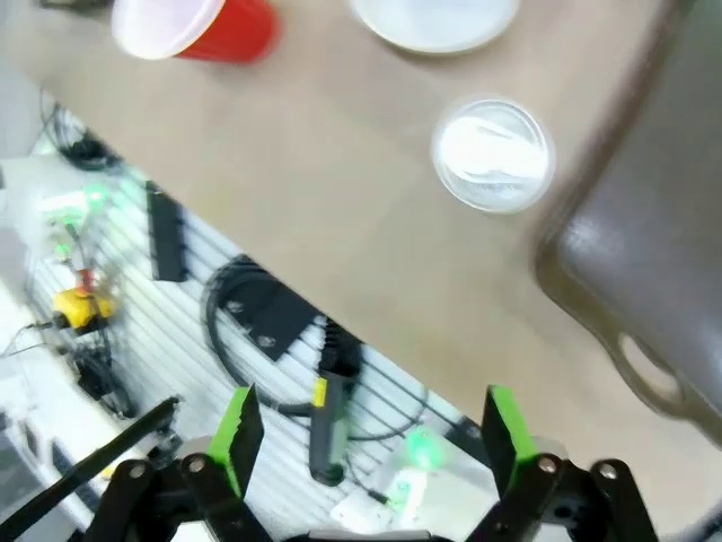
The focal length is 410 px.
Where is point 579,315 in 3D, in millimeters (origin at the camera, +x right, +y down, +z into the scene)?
(150, 25, 256)

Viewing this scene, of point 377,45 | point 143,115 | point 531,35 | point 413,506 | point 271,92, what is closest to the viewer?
point 531,35

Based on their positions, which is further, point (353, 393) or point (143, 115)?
point (353, 393)

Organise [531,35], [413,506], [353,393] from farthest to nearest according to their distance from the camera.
[353,393] > [413,506] > [531,35]

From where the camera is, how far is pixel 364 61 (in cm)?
28.3

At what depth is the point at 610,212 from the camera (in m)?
0.255

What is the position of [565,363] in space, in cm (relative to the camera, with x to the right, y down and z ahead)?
(16.0, 6.5, 29.2)

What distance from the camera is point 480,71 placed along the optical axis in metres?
0.262

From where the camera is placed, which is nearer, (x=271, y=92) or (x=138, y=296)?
(x=271, y=92)

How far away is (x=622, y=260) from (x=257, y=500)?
2.163 feet

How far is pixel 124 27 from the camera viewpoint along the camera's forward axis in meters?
0.218

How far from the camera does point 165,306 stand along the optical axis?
58.7 centimetres

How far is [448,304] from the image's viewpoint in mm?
309

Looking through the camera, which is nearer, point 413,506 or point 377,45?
point 377,45

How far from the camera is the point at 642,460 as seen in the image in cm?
28.5

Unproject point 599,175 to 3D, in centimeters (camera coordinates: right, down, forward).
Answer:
(16.8, -7.4, 25.0)

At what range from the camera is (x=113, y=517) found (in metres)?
0.068

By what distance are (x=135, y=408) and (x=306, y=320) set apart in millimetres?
450

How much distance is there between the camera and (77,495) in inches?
29.96

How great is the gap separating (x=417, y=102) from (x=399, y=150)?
39 mm

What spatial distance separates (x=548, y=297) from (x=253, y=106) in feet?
0.905

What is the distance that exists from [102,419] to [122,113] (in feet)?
1.927

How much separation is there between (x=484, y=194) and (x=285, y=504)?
627 millimetres
